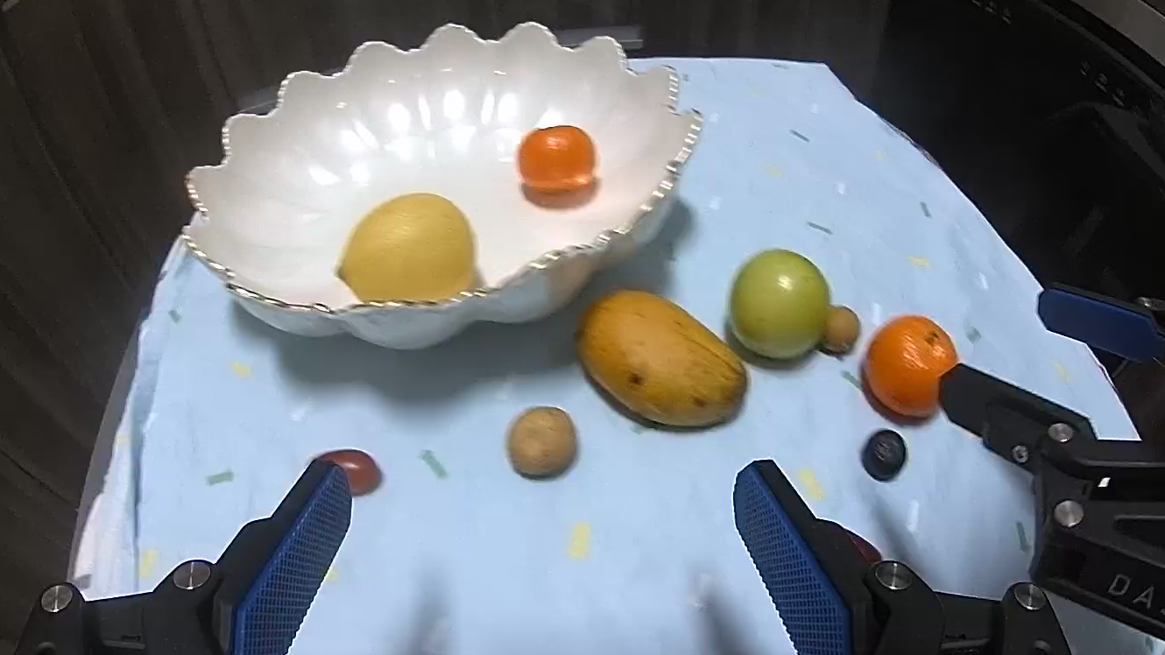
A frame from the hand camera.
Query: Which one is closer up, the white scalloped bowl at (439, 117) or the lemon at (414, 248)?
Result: lemon
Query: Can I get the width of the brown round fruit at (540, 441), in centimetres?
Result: 2.6
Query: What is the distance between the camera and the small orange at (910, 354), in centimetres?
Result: 18.9
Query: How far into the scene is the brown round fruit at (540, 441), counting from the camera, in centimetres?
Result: 19.6
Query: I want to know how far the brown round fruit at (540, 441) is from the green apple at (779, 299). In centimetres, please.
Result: 11.4
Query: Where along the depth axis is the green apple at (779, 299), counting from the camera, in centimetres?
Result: 20.9
